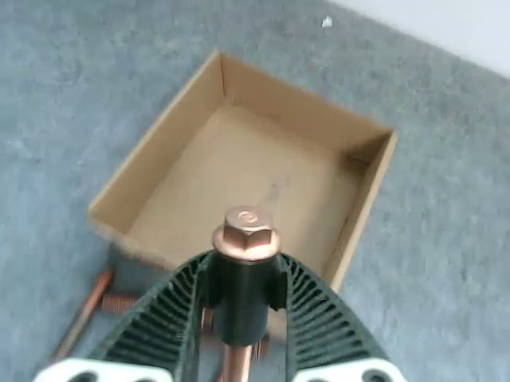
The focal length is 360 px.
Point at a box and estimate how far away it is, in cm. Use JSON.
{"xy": [241, 138], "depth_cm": 30.7}
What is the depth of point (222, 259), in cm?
10.7
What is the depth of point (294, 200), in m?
0.286
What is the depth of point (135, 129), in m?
0.307
